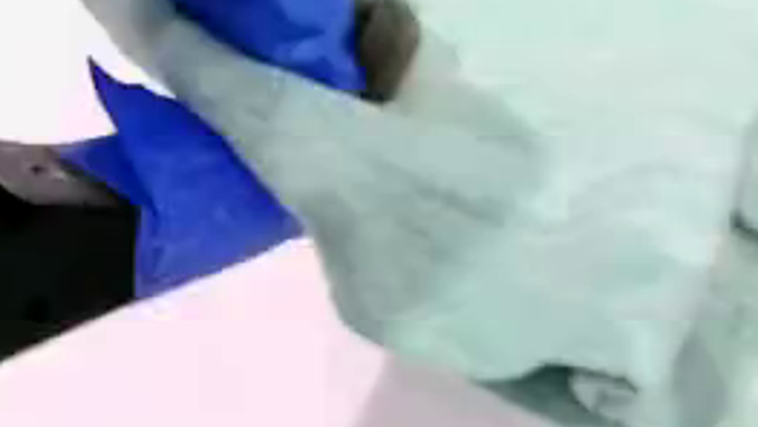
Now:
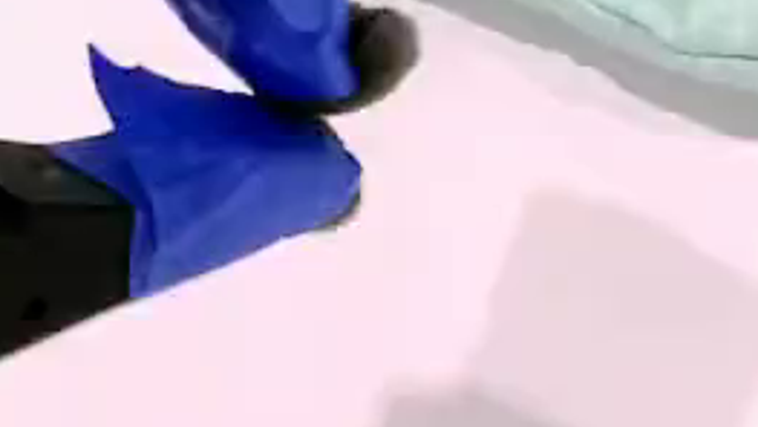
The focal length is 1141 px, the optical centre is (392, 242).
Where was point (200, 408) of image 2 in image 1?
out of view
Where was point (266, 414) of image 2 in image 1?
out of view
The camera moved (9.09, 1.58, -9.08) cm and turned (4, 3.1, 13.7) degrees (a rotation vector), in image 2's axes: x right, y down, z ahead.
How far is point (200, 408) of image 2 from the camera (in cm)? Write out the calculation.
In image 1: out of view, so can't triangulate
Depth by eye ≈ 22.2 cm
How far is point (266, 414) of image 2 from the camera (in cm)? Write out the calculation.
In image 1: out of view, so can't triangulate
Depth by eye ≈ 21.3 cm
